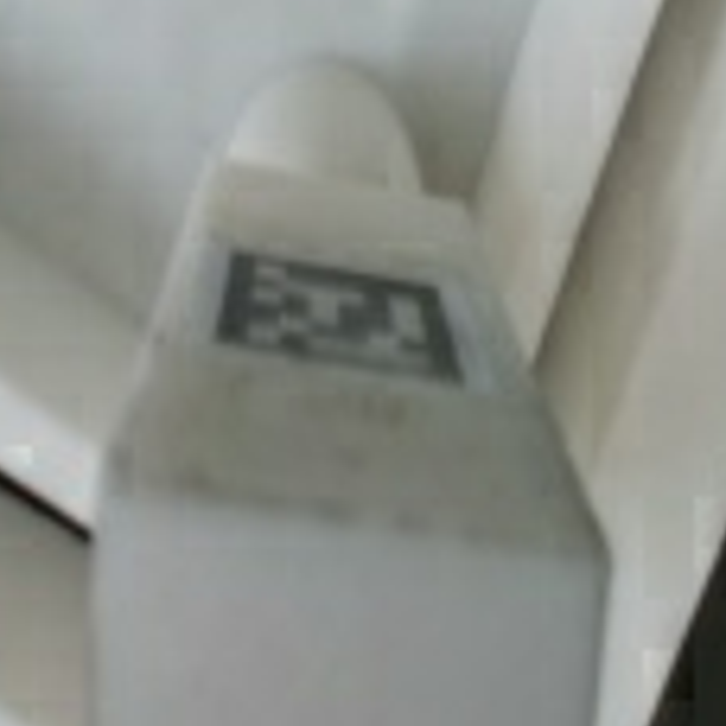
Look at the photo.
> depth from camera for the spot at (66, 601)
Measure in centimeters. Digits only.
14.5
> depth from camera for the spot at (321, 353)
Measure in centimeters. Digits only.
7.4
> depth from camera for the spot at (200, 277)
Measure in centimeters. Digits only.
8.4
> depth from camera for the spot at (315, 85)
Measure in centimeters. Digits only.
14.6
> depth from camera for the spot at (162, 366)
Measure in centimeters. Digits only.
6.7
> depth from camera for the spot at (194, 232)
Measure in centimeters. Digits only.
9.5
